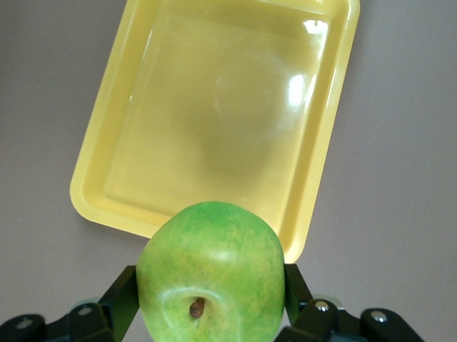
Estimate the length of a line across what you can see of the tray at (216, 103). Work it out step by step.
Physical size ≈ 25.9 cm
Edges: (101, 83), (330, 136)
Apparent size = √((330 - 101)² + (136 - 83)²) = 235 px
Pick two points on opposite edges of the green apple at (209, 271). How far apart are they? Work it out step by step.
Physical size ≈ 7.3 cm
Edges: (136, 271), (283, 271)
Apparent size = 283 - 136 = 147 px
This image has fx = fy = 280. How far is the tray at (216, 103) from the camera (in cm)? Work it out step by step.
Depth = focal length × physical size / apparent size = 280 × 25.9 / 235 = 30.9 cm
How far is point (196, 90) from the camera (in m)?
0.332
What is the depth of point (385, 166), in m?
0.314
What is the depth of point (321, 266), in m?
0.308
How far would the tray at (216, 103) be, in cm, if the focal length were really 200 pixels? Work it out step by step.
Depth = focal length × physical size / apparent size = 200 × 25.9 / 235 = 22.0 cm
